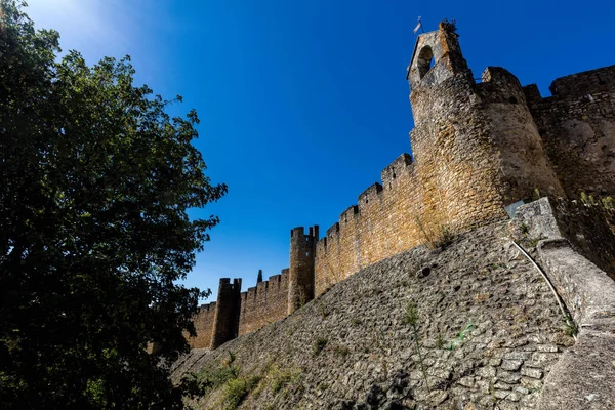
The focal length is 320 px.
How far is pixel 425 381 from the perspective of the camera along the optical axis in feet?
13.7

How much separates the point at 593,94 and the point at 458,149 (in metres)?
4.95

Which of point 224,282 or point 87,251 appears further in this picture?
point 224,282

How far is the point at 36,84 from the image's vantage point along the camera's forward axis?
4.75m

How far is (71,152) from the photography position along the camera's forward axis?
4832 mm

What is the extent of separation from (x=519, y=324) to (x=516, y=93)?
7089 mm

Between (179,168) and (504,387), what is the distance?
6.30 metres

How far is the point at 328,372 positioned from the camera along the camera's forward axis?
6.15 m

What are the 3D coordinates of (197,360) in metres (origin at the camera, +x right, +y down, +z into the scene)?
(-7.83, 11.04, 22.61)

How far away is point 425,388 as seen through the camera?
13.3 ft

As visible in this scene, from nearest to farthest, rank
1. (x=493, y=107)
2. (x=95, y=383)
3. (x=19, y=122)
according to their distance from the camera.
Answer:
(x=19, y=122), (x=95, y=383), (x=493, y=107)

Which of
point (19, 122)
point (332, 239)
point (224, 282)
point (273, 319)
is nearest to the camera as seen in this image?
point (19, 122)

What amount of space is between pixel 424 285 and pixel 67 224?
6584mm

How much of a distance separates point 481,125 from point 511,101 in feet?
4.43

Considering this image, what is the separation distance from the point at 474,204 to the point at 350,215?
9005mm

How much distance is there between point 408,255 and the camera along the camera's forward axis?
9.05 meters

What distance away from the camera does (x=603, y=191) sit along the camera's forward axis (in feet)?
27.8

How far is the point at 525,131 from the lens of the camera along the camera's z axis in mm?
8086

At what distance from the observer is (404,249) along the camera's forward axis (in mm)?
11508

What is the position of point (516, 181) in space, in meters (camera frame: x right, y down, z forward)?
(4.83, -0.53, 7.37)

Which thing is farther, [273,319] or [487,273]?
[273,319]

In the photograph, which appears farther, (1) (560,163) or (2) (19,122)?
(1) (560,163)

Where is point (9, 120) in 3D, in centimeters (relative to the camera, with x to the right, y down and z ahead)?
(-400, -114, 428)
